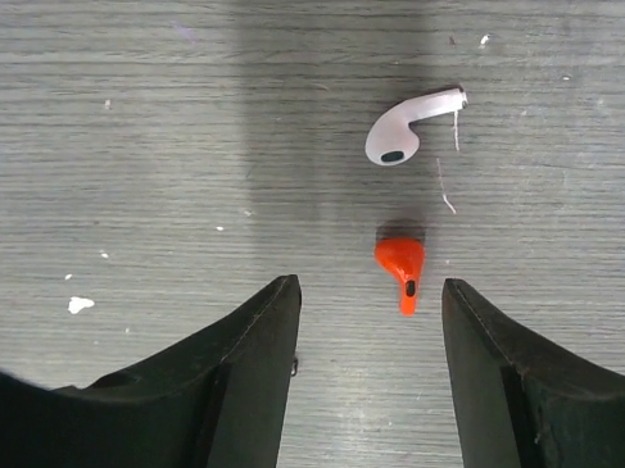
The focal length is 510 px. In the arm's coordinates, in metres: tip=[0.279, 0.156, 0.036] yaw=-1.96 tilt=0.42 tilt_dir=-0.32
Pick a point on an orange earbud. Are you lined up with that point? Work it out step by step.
Orange earbud: at (399, 255)
Spot straight below the gripper: (372, 253)
Gap right in the image ≈ 0.009 m
Gap up in the image ≈ 0.002 m
Image right, in the arm's axes = (cos(yaw), sin(yaw)) = (cos(-1.96), sin(-1.96)) = (-0.379, -0.925)
Image up, in the arm's axes = (-sin(yaw), cos(yaw)) = (0.925, -0.379)
Move = gap right * image right + gap up * image up = 0.009 * (-0.379, -0.925) + 0.002 * (0.925, -0.379) = (-0.002, -0.009) m
New position = tip + move = (0.279, 0.156) + (-0.002, -0.009) = (0.277, 0.147) m
Length of the move = sqrt((-0.002)^2 + (-0.009)^2) = 0.009 m
Lined up (within 0.02 m)? 0.009 < 0.02, so yes
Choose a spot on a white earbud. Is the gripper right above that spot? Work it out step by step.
White earbud: at (393, 142)
Spot straight below the gripper: (372, 253)
Gap right in the image ≈ 0.007 m
Gap up in the image ≈ 0.041 m
Image right, in the arm's axes = (cos(yaw), sin(yaw)) = (cos(-1.96), sin(-1.96)) = (-0.379, -0.925)
Image up, in the arm's axes = (-sin(yaw), cos(yaw)) = (0.925, -0.379)
Move = gap right * image right + gap up * image up = 0.007 * (-0.379, -0.925) + 0.041 * (0.925, -0.379) = (0.035, -0.022) m
New position = tip + move = (0.279, 0.156) + (0.035, -0.022) = (0.314, 0.134) m
Length of the move = sqrt(0.035^2 + (-0.022)^2) = 0.041 m
Lined up (within 0.02 m)? 0.041 >= 0.02, so no
